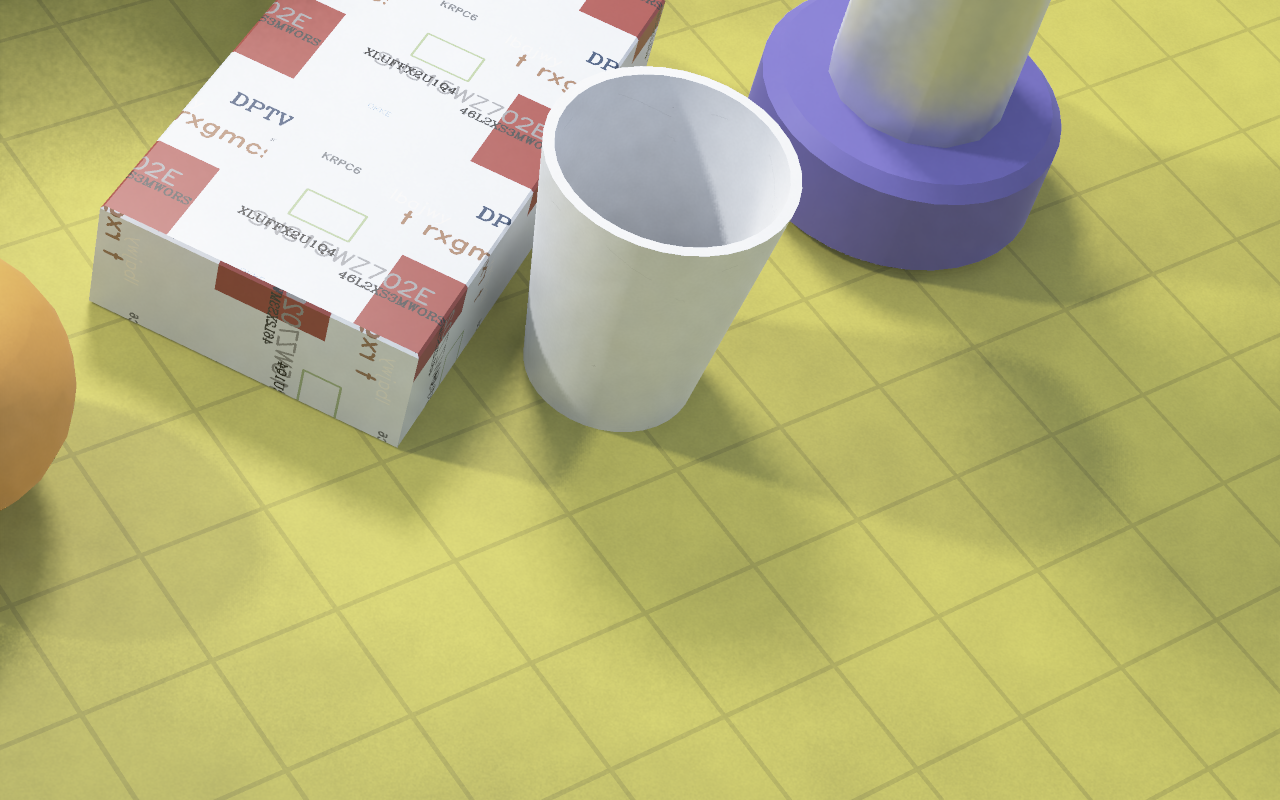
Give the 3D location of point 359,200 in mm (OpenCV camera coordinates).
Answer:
(-73, -52, 799)

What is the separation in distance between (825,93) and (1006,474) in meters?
0.122

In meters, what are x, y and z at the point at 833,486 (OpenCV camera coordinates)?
(0.052, 0.023, 0.819)

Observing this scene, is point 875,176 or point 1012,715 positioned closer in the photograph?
point 1012,715

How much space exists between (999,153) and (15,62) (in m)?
0.279

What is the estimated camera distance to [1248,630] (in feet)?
2.681

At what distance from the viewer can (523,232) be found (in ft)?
2.717

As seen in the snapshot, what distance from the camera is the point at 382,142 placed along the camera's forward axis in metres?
0.815

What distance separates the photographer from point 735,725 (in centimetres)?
75.9

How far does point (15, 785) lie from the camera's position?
704 millimetres

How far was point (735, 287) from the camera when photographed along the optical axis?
0.772m

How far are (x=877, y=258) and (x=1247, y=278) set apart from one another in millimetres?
119

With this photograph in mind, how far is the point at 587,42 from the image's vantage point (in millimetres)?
858

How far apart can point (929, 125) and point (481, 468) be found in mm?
167

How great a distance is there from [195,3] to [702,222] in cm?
17.7

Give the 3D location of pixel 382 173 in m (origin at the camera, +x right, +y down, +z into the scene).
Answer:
(-0.068, -0.060, 0.807)

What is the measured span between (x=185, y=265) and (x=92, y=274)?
0.032 m

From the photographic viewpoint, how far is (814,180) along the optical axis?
862 mm

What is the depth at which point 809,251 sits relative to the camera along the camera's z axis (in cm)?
87.6

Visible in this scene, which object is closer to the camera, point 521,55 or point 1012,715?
point 1012,715

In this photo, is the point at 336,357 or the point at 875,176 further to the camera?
the point at 875,176
